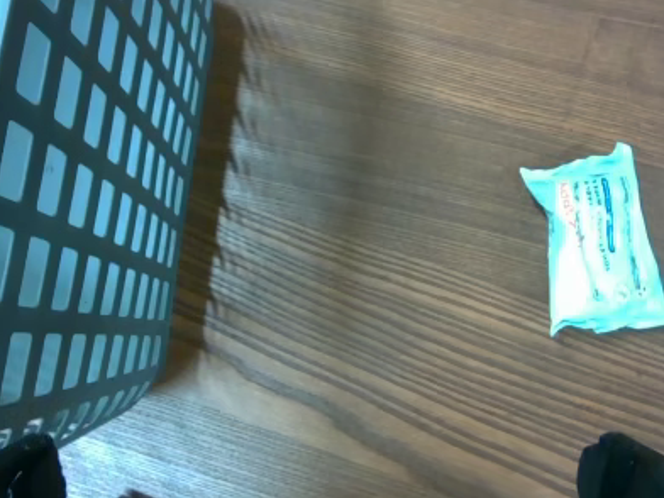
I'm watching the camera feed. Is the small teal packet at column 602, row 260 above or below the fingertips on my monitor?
In the picture, the small teal packet at column 602, row 260 is above the fingertips.

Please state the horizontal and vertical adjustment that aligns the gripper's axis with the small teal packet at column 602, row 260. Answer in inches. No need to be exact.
Move the gripper 7 inches right and 3 inches down.

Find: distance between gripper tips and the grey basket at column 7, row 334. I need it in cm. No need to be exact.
About 15 centimeters from the grey basket at column 7, row 334.

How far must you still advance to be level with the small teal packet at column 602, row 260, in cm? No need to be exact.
25 centimeters along the approach axis.

